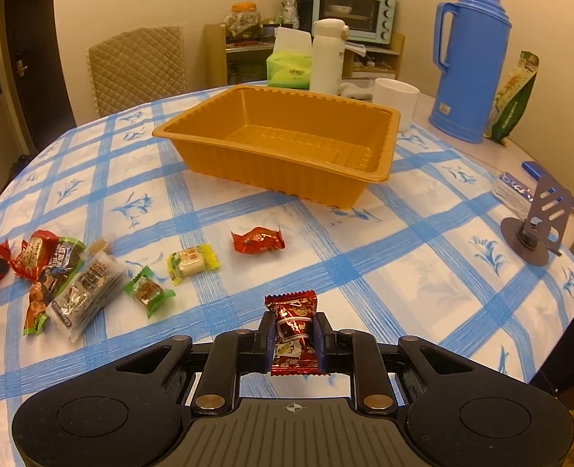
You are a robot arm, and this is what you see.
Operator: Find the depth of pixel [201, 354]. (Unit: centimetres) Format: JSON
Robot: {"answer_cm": 8.2}
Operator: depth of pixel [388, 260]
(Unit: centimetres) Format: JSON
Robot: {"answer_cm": 25.8}
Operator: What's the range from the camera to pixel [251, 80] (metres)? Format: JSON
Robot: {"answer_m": 1.357}
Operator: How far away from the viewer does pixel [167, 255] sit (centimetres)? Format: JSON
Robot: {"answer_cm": 25.6}
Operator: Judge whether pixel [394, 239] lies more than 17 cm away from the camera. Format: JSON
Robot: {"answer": true}
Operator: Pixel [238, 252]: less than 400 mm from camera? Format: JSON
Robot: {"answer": true}
